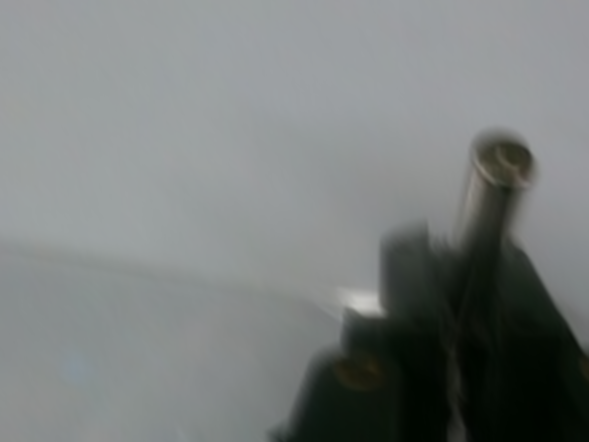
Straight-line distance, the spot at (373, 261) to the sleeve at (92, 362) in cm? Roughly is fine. 6 cm
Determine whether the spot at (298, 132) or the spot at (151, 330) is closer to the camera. the spot at (151, 330)
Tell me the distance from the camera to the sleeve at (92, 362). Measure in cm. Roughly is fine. 13 cm
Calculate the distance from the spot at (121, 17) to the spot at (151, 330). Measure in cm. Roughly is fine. 11 cm
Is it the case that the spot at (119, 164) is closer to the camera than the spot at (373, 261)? nope
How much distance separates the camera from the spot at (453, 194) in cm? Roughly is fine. 14 cm
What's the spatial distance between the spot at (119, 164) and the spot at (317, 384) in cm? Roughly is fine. 11 cm
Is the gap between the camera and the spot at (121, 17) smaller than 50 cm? yep
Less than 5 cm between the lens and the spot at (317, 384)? nope
